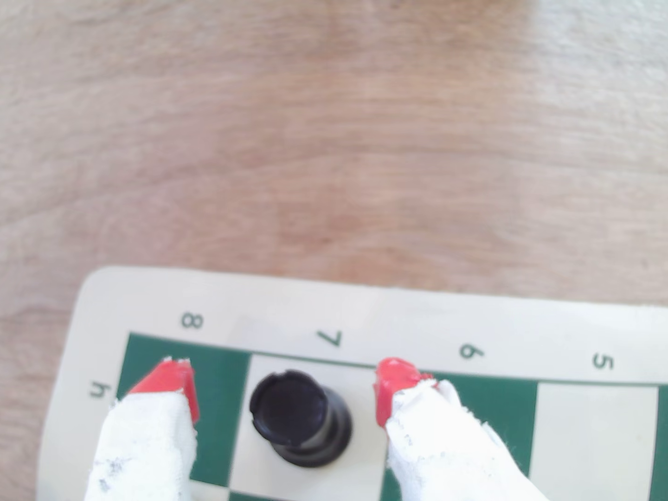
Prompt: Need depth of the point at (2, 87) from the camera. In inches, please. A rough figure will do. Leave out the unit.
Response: 8

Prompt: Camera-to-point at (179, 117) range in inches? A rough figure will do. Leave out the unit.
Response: 7

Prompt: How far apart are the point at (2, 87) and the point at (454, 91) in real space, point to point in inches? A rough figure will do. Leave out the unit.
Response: 8

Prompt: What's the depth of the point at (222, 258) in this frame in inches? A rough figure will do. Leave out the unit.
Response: 6

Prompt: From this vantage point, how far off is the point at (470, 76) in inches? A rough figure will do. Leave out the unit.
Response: 7

